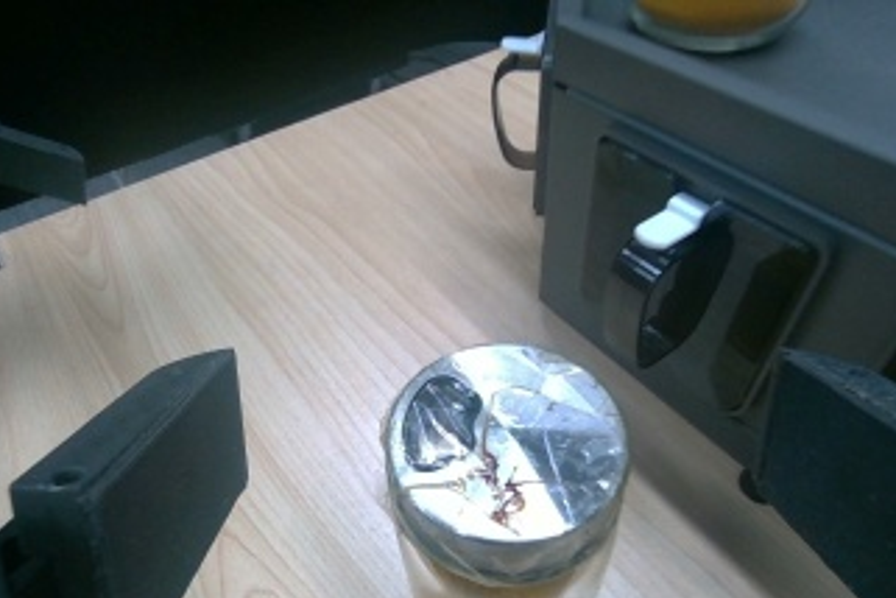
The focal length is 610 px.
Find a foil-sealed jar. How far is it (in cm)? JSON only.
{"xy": [509, 400], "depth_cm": 14.3}
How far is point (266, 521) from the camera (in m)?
0.247
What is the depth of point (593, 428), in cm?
13.5
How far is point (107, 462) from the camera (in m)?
0.063
